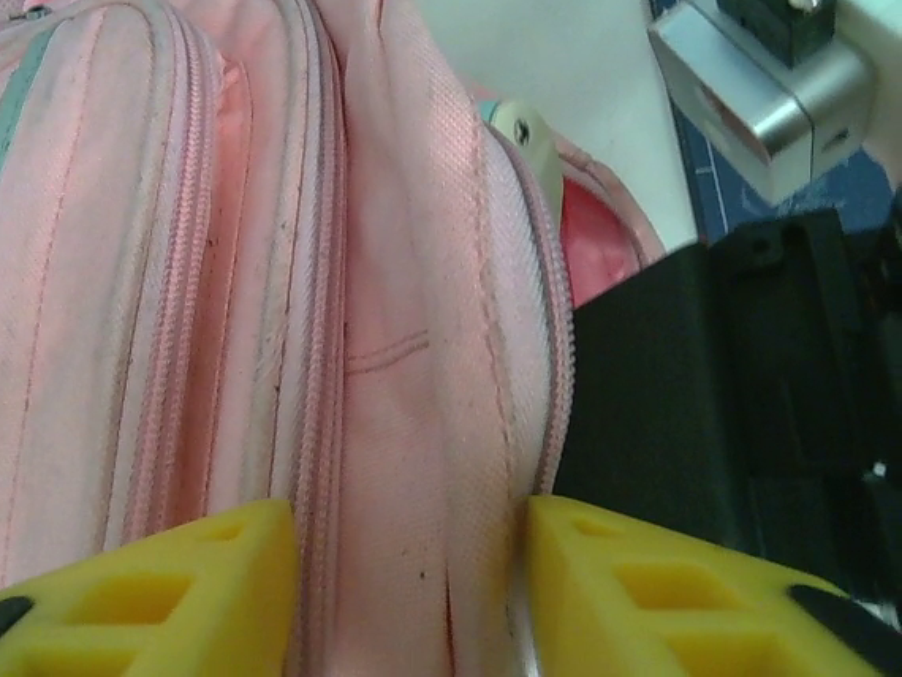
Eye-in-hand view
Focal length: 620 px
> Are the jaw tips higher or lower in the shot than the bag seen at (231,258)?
Lower
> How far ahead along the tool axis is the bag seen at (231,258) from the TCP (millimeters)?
39 millimeters
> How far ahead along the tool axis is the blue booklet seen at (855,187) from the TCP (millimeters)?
218 millimeters
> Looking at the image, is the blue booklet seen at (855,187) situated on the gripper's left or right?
Right
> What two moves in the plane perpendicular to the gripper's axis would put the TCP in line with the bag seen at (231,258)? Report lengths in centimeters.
Left: 3.3 centimeters and up: 2.8 centimeters
